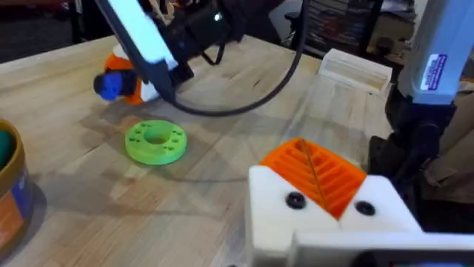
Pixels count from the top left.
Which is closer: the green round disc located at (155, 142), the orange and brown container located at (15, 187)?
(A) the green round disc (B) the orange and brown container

(B) the orange and brown container

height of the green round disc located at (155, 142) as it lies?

21 millimetres

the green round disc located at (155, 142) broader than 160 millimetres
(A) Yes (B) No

(B) No

